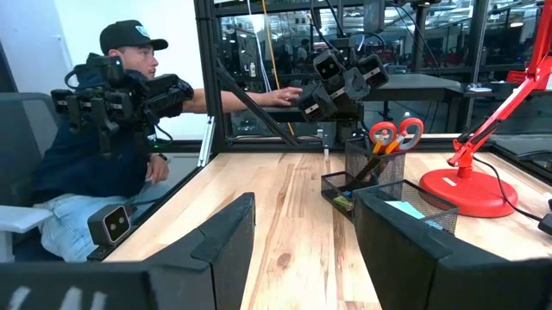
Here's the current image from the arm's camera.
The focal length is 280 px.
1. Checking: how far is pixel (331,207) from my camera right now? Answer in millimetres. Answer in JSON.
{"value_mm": 486}
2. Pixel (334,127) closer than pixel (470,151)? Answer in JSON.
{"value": false}
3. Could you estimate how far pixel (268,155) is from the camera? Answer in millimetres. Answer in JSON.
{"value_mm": 750}
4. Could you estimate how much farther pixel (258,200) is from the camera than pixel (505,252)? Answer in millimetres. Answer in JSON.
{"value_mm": 163}
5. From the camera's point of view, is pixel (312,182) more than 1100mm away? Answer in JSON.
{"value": false}
